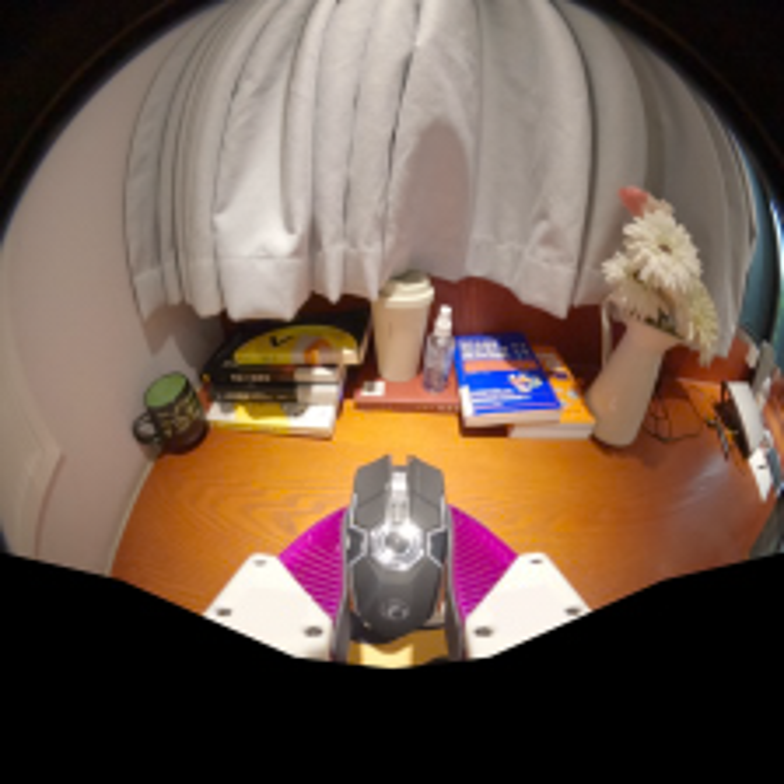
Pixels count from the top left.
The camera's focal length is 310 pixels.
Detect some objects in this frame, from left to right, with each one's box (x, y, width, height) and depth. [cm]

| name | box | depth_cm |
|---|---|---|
| dark green mug | [133, 371, 73, 84] | 35.2 |
| black book | [203, 304, 168, 74] | 46.8 |
| black book | [203, 364, 143, 21] | 43.9 |
| yellow book | [206, 402, 130, 36] | 43.0 |
| black book | [206, 382, 137, 24] | 43.7 |
| red book | [354, 371, 104, 42] | 47.7 |
| white travel cup | [371, 270, 63, 112] | 40.9 |
| clear spray bottle | [424, 304, 31, 88] | 43.1 |
| blue book | [455, 332, 105, 95] | 46.1 |
| yellow book | [508, 346, 87, 92] | 41.2 |
| white vase | [584, 318, 95, 130] | 37.9 |

